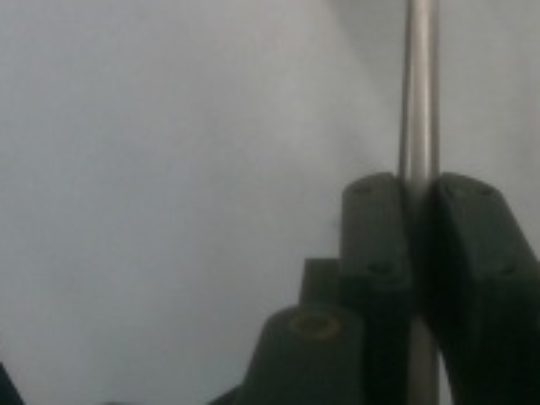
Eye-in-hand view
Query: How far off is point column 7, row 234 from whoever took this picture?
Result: ~15.0 cm
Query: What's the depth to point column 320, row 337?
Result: ~6.8 cm
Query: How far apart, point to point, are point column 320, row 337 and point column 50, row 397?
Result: ~10.5 cm
